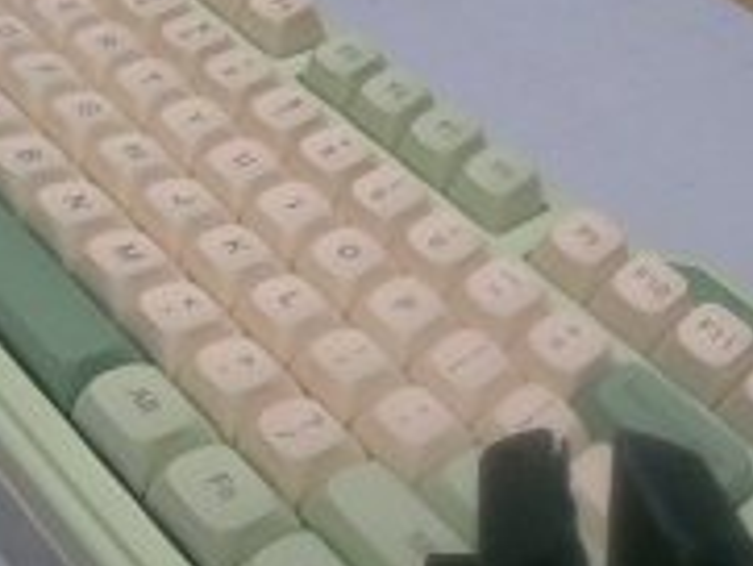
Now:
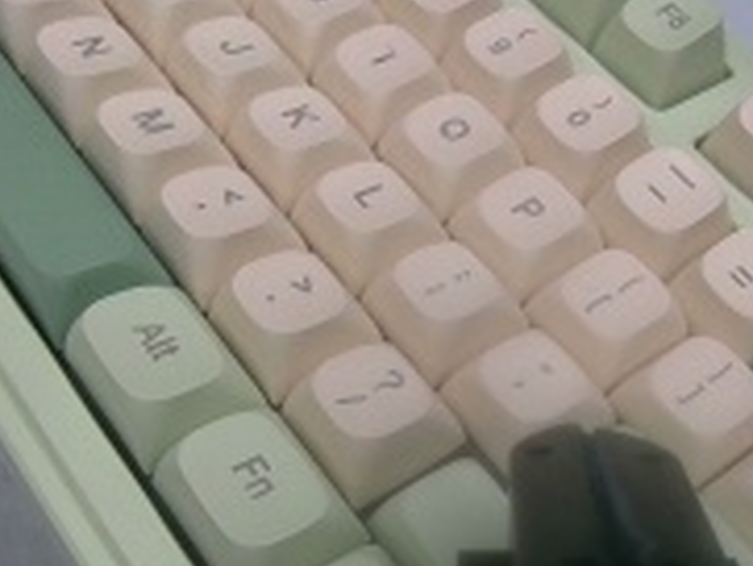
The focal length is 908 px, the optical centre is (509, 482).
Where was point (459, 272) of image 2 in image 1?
[357, 347]
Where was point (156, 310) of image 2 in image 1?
[141, 380]
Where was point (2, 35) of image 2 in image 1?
[7, 196]
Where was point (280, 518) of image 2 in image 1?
[241, 511]
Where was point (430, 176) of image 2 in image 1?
[332, 284]
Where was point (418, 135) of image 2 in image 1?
[322, 256]
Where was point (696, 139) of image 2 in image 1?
[524, 253]
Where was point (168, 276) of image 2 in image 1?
[146, 360]
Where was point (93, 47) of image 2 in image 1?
[78, 202]
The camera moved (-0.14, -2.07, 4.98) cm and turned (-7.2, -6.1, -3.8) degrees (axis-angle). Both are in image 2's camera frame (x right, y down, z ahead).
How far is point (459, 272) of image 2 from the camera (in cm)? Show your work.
In image 1: (357, 347)
Lens distortion: small
With the camera's turn undone = (357, 347) rotated by (7.2, 6.1, 3.8) degrees = (465, 223)
Disparity in y = 223 − 272 = -49 px
Pixels from centre = 223 − 482 = -259 px
Depth = (focal length × move down − pixels from centre × move ahead) ÷ disparity = (908 × (-2.07) − (-259) × 4.98) ÷ (-49) = (-1879.56 − (-1289.82)) ÷ (-49) = -589.74 ÷ (-49) = 12.0 cm
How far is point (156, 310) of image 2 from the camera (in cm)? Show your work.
In image 1: (141, 380)
Lens distortion: small
With the camera's turn undone = (141, 380) rotated by (7.2, 6.1, 3.8) degrees = (253, 247)
Disparity in x = 253 − 156 = 97 px
Pixels from centre = 253 − 509 = -256 px
Depth = (focal length × move right − pixels from centre × move ahead) ÷ disparity = (908 × (-0.14) − (-256) × 4.98) ÷ 97 = (-127.12 − (-1274.88)) ÷ 97 = 1147.76 ÷ 97 = 11.8 cm
